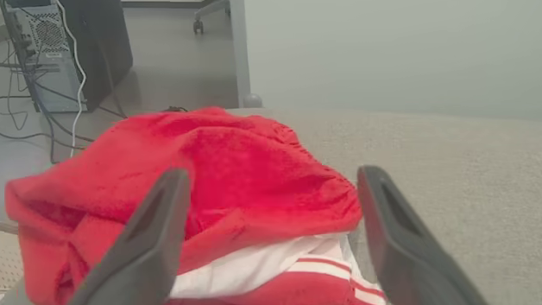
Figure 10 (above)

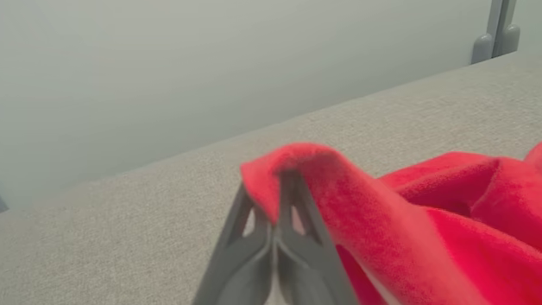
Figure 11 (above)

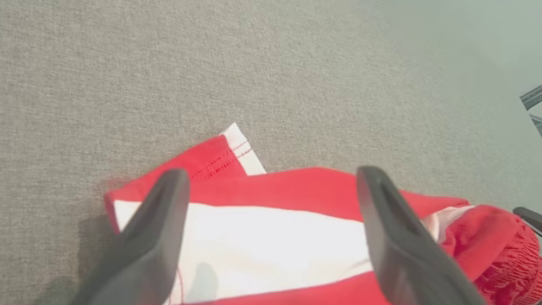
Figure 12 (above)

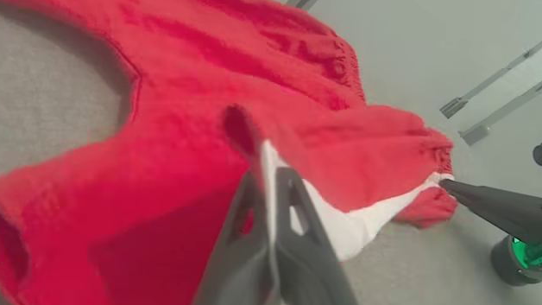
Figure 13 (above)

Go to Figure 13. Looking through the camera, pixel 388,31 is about 91 cm away.
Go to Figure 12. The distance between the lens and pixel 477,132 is 49 cm.
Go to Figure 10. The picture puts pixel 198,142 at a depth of 27 cm.
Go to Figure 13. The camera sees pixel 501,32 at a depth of 114 cm.
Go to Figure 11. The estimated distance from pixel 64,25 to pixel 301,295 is 61 cm.
